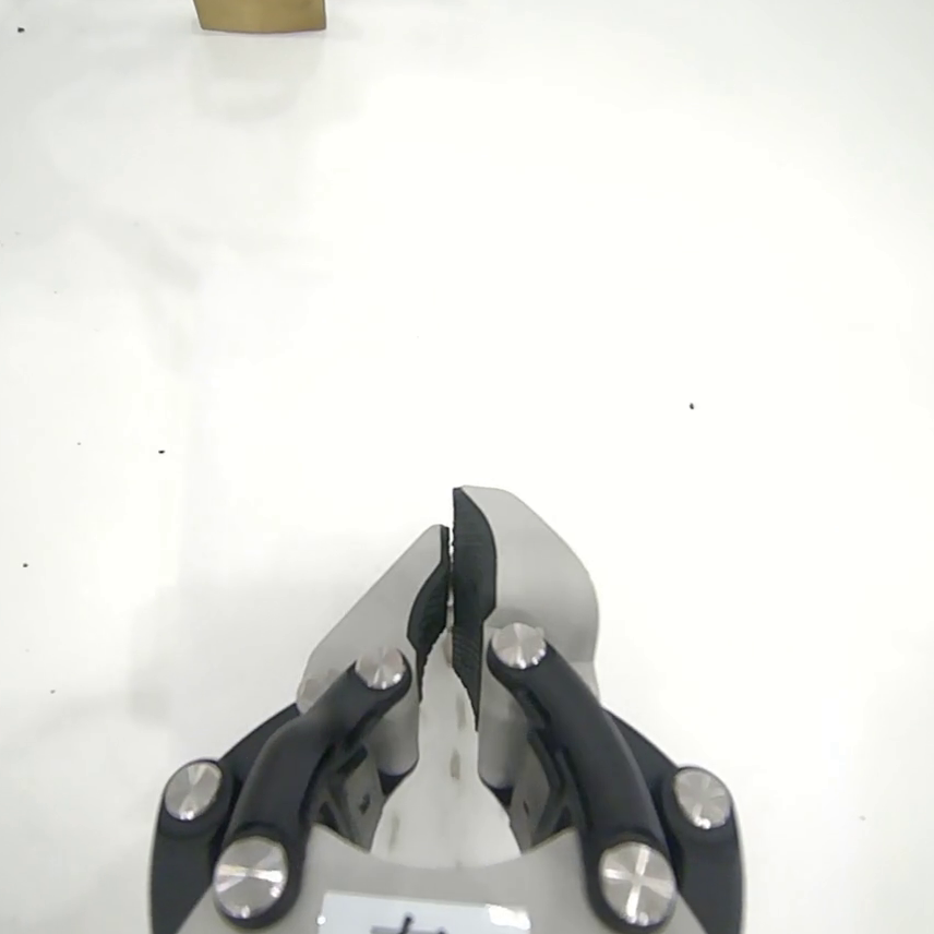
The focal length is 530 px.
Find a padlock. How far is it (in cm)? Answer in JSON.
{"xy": [255, 1], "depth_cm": 16.4}
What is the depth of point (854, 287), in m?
0.16
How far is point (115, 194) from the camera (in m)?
0.16
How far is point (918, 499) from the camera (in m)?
0.15
